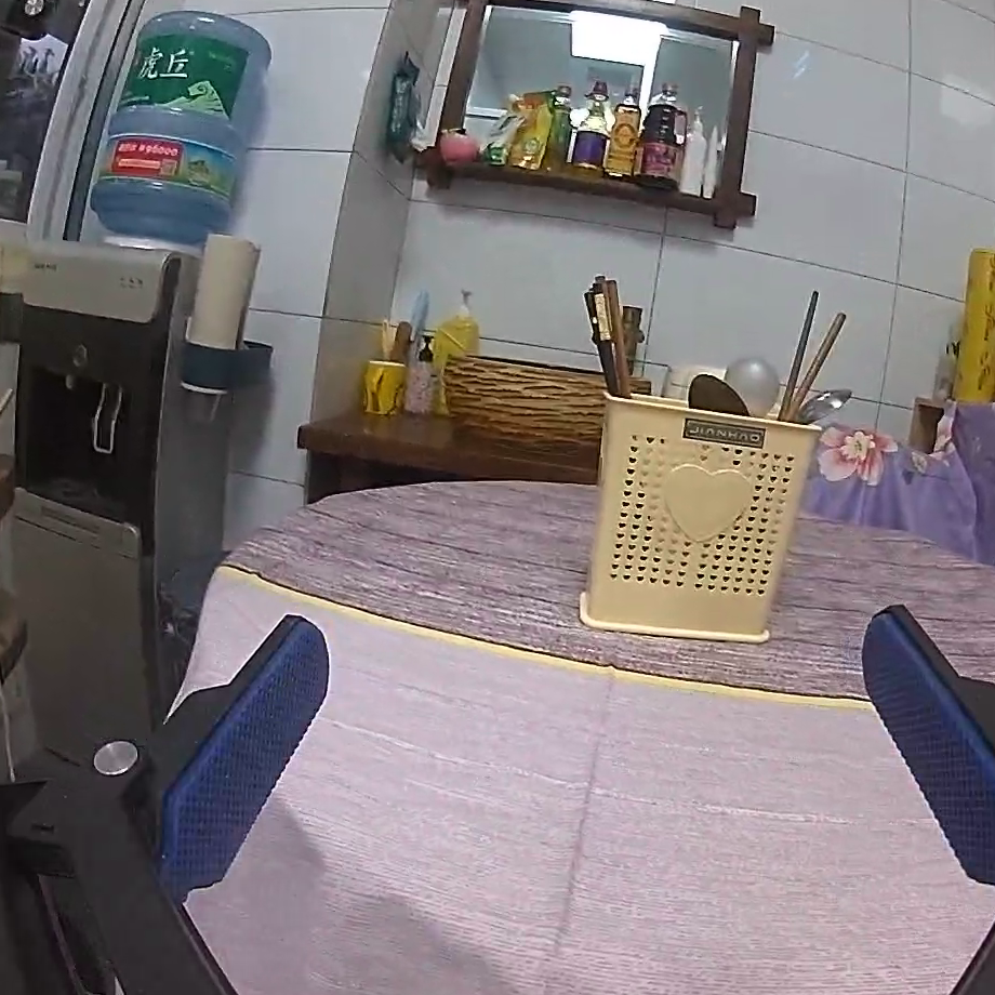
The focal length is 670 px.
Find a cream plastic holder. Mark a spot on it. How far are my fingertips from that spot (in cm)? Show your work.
Where the fingertips would meet: pixel (595, 599), depth ≈ 13.1 cm
Cream plastic holder: pixel (700, 493), depth ≈ 41.7 cm
Ahead = object depth - fingertip depth = 41.7 - 13.1 = 28.6 cm
Right of the fingertips ≈ 6.6 cm
Down from the fingertips ≈ 0.8 cm
Total distance = sqrt(ahead^2 + right^2 + down^2) = sqrt(28.6^2 + 6.6^2 + 0.8^2) = 29.4 cm
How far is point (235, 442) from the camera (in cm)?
108.1
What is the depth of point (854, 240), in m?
1.477
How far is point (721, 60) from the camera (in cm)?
142.3
